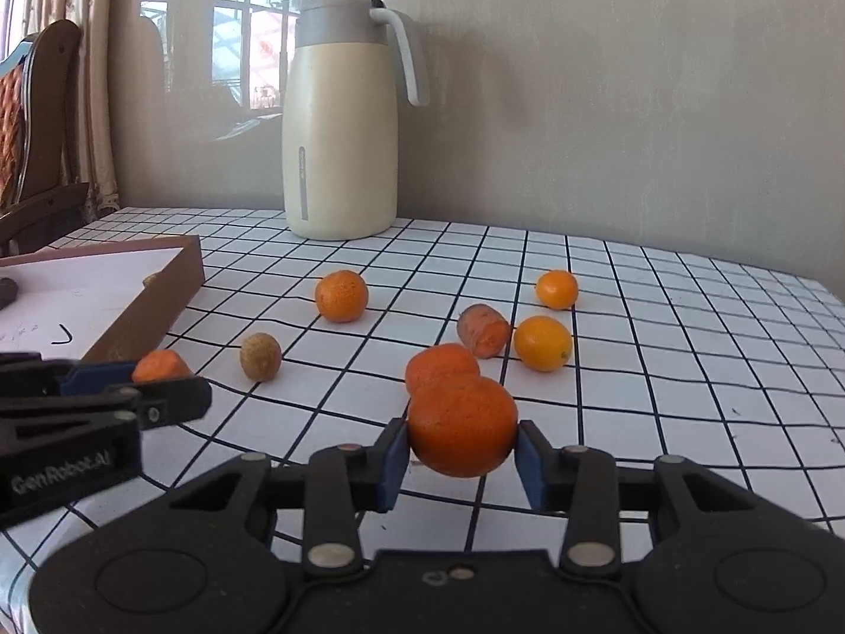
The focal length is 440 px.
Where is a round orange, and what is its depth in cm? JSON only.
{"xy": [461, 418], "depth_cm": 13.3}
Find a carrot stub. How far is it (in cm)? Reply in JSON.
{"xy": [484, 330], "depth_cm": 27.3}
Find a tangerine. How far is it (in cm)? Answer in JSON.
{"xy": [343, 290], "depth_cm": 30.0}
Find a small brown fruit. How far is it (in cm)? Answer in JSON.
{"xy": [261, 354], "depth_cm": 23.8}
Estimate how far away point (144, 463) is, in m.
0.18
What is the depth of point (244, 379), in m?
0.25
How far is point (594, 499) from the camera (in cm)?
7.3
